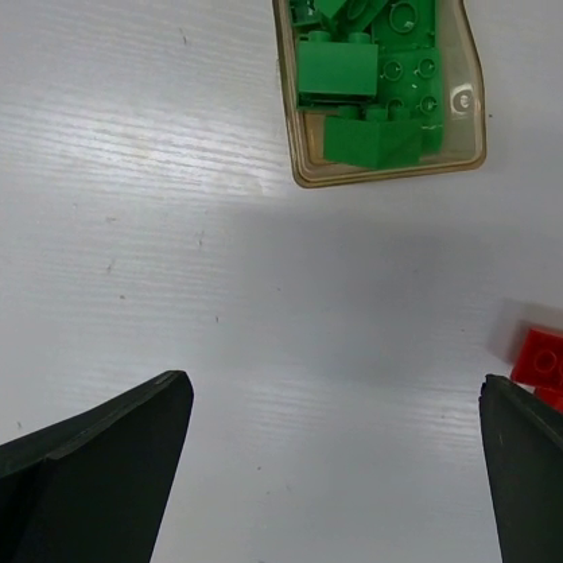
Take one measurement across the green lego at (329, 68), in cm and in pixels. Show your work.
True size ≈ 3.2 cm
Endpoints: (298, 68), (377, 68)
Size in pixels = 377 − 298 = 79 px
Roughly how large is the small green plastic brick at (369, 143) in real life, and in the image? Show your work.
True size ≈ 4.2 cm
Endpoints: (325, 141), (421, 146)
Size in pixels = √((421 − 325)² + (146 − 141)²) = 96 px
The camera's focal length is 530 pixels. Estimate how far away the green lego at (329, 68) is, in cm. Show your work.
Distance = focal length × true size ÷ size in pixels = 530 × 3.2 ÷ 79 = 21.5 cm
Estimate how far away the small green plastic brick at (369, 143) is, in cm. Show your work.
Distance = focal length × true size ÷ size in pixels = 530 × 4.2 ÷ 96 = 23.2 cm
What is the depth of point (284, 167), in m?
0.274
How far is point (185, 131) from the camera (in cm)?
26.4
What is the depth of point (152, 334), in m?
0.294
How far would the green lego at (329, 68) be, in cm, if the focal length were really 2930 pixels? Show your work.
Distance = focal length × true size ÷ size in pixels = 2930 × 3.2 ÷ 79 = 118.7 cm
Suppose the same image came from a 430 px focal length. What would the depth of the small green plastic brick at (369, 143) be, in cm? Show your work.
Distance = focal length × true size ÷ size in pixels = 430 × 4.2 ÷ 96 = 18.8 cm
